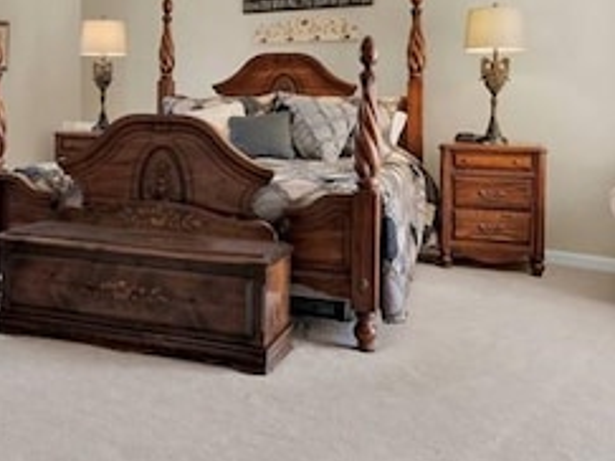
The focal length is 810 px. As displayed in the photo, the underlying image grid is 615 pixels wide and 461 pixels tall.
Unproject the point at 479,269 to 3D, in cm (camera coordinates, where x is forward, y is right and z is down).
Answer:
(534, 103, 22)

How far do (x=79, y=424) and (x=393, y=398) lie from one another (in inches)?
44.0

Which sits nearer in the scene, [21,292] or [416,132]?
[21,292]

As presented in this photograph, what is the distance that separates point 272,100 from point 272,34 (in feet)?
3.96

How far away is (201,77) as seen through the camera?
682cm

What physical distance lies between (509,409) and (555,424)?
0.16 m

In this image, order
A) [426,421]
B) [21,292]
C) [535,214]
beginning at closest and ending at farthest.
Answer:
[426,421], [21,292], [535,214]

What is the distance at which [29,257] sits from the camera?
3473 millimetres

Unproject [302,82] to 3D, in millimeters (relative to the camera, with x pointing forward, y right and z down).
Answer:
(6052, -53, -1109)

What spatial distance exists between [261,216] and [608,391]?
4.89 ft

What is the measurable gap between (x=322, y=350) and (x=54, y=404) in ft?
3.99

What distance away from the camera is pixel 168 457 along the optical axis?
2.47m

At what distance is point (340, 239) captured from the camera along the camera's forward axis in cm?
365

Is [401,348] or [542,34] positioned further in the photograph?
[542,34]

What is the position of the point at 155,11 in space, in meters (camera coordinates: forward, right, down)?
(7.11, -1.38, -1.98)

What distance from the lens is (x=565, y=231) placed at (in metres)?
5.66

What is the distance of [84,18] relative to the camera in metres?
7.62

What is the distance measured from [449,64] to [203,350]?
130 inches

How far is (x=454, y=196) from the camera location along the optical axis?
531cm

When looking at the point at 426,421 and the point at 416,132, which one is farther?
the point at 416,132

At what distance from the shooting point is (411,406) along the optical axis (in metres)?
3.00

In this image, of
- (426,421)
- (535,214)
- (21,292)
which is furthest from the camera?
(535,214)

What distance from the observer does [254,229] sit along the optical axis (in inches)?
144
